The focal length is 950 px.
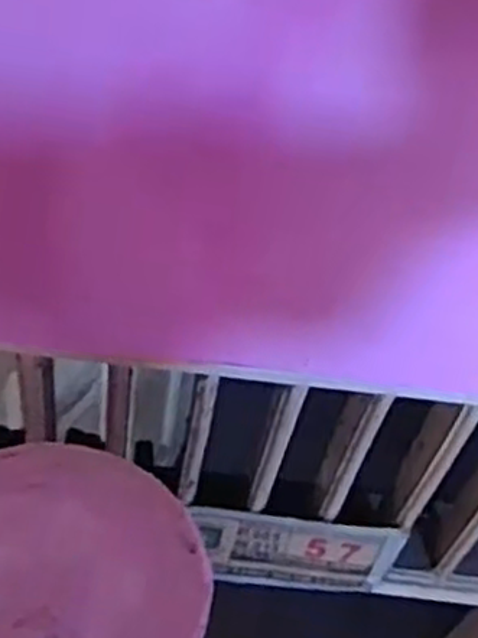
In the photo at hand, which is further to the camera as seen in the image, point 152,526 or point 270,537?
point 270,537

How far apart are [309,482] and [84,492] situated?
0.37 meters

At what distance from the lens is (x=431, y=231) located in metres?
0.55

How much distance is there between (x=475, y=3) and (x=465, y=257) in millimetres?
166

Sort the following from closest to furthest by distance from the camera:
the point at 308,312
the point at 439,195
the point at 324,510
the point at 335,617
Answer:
the point at 439,195 < the point at 308,312 < the point at 324,510 < the point at 335,617

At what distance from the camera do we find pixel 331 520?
2.902ft

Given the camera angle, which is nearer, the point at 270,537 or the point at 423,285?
the point at 423,285

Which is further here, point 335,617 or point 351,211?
point 335,617

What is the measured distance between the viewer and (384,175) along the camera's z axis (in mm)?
524

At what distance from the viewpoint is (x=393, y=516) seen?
2.958 ft

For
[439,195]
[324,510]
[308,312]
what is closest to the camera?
[439,195]

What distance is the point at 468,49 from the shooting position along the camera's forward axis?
461 mm

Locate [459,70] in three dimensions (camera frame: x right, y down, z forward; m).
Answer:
(0.103, -0.117, 0.470)

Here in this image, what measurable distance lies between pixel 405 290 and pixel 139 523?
21.2 centimetres

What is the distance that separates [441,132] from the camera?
500mm

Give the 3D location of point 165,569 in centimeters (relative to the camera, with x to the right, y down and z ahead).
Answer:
(-4.1, 14.1, 52.5)

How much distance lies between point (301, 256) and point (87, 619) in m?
0.24

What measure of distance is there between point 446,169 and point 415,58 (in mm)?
71

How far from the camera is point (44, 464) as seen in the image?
22.12 inches

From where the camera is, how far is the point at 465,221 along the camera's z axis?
0.55m

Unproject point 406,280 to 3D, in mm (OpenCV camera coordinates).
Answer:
(99, -22, 582)

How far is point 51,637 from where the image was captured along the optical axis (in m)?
0.49

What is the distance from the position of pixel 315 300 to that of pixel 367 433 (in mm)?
233
